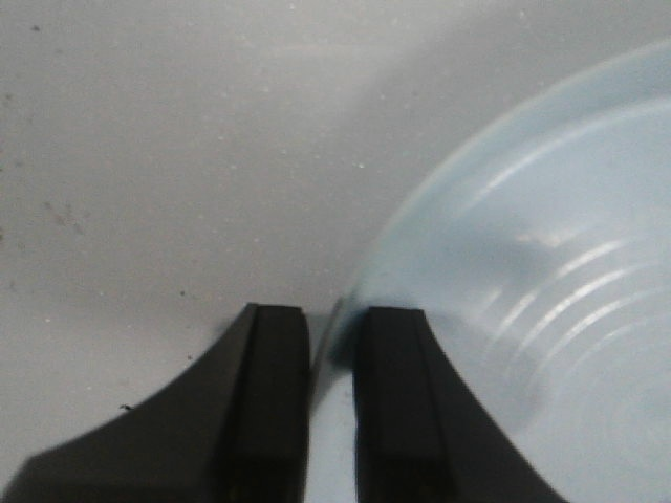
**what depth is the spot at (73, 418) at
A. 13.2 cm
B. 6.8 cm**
A. 13.2 cm

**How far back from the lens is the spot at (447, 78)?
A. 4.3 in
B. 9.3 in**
A. 4.3 in

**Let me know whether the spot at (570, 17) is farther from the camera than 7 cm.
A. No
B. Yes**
B. Yes

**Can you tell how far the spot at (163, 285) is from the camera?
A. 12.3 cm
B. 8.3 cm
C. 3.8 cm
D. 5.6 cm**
A. 12.3 cm

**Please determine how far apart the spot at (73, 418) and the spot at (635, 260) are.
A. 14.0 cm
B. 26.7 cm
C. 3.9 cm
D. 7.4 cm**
A. 14.0 cm

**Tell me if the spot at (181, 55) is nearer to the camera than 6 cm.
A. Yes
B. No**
B. No

